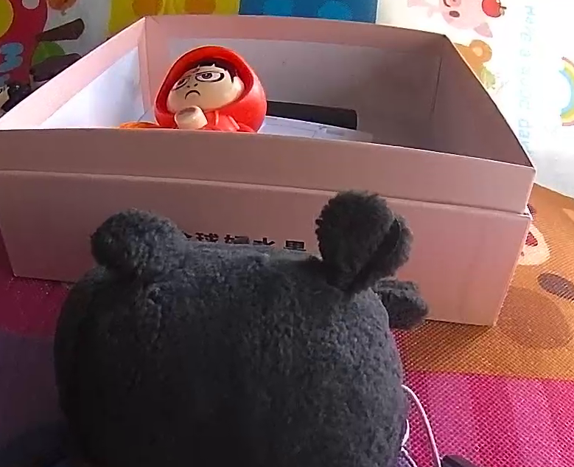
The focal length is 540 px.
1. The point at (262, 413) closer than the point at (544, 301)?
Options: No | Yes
Yes
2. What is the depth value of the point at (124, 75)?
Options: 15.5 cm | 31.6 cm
31.6 cm
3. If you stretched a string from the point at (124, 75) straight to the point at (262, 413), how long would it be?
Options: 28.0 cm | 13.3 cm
28.0 cm
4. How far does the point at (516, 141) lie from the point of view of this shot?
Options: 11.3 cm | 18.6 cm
18.6 cm
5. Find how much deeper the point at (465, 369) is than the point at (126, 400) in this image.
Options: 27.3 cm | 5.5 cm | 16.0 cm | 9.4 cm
9.4 cm
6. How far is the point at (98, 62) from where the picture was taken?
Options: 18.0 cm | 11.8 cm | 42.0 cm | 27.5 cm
27.5 cm
